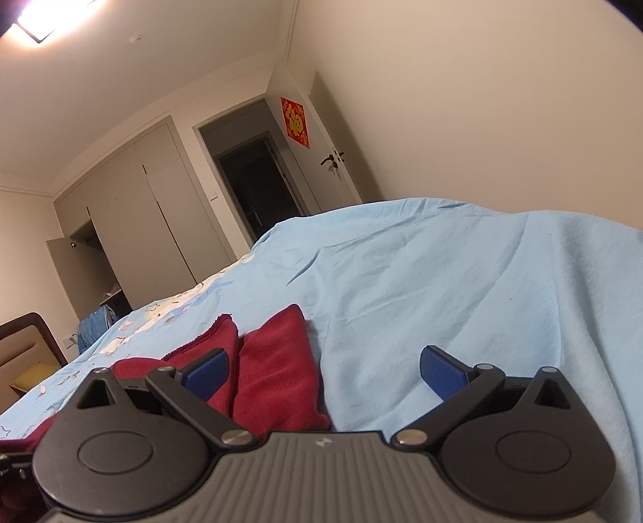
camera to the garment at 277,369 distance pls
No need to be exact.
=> 165 millimetres
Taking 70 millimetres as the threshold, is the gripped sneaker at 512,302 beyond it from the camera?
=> Gripped sneaker not found
